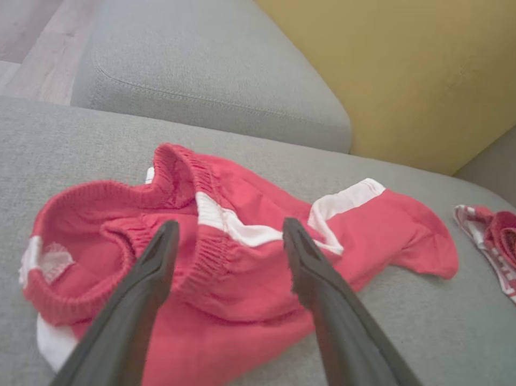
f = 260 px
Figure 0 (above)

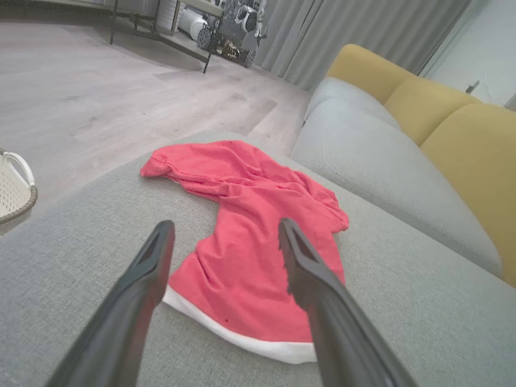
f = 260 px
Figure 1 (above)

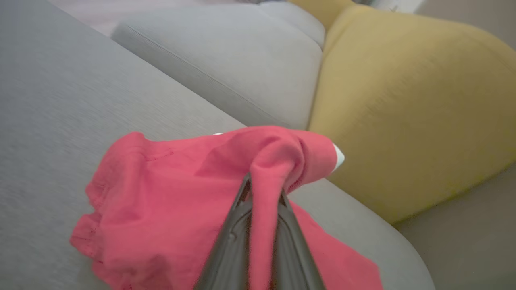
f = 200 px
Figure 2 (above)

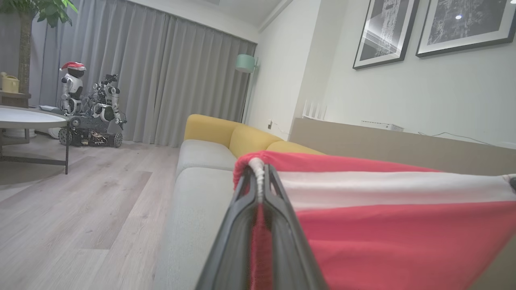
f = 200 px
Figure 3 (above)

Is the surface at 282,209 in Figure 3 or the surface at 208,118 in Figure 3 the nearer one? the surface at 282,209 in Figure 3
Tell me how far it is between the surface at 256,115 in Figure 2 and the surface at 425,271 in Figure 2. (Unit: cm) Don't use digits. forty-six centimetres
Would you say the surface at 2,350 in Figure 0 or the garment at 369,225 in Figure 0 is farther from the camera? the garment at 369,225 in Figure 0
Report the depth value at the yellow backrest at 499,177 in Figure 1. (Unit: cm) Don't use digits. ninety-four centimetres
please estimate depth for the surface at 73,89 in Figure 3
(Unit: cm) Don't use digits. two hundred fifty-four centimetres
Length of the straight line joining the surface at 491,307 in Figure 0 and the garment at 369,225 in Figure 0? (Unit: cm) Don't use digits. sixteen centimetres
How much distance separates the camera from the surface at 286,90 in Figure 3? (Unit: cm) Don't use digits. two hundred eight centimetres
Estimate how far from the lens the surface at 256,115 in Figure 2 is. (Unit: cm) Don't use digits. forty-nine centimetres
